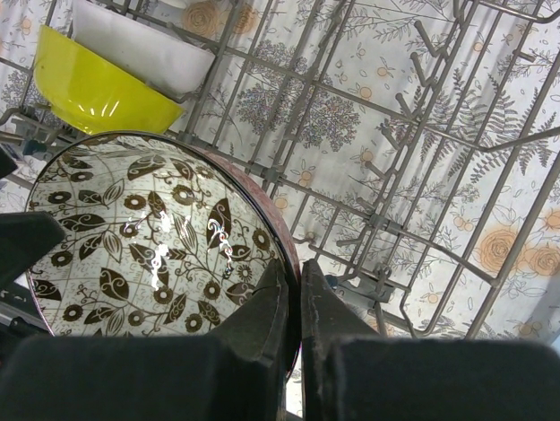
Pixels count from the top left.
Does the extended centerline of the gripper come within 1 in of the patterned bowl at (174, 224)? no
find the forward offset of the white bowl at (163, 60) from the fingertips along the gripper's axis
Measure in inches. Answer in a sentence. The white bowl at (163, 60) lies ahead of the gripper tips, along the gripper axis, by 7.3 in.
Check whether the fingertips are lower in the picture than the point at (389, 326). No.
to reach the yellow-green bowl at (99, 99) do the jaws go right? no
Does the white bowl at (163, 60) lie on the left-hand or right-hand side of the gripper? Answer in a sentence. To center on the white bowl at (163, 60), the arm must translate left.
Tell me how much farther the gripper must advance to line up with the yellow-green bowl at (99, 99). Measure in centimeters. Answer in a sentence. Along where the gripper points, the separation between its tips and the yellow-green bowl at (99, 99) is 15.3 cm.
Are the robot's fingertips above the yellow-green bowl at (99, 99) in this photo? No.
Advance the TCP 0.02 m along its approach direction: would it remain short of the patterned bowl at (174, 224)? yes
